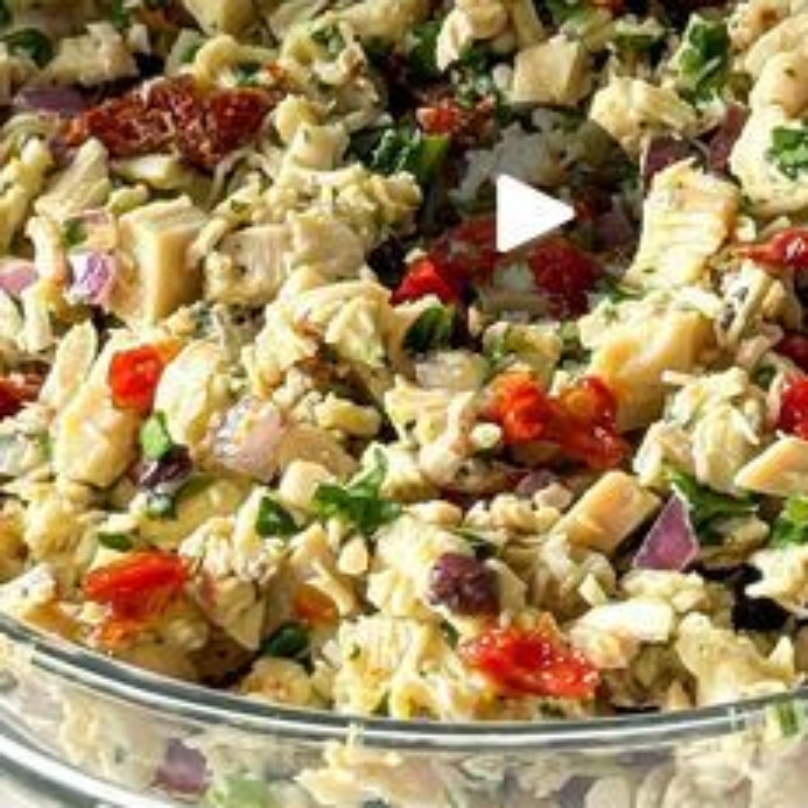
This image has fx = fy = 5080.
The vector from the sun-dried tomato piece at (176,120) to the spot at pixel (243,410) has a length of 10 cm.
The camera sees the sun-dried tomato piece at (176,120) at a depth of 101 cm.
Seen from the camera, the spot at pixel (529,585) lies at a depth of 90 cm.
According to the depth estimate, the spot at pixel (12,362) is 98 cm from the camera.
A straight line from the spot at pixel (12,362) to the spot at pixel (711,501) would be 15 cm long.
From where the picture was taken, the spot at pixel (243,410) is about 93 cm away.
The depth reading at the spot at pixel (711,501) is 91 cm.
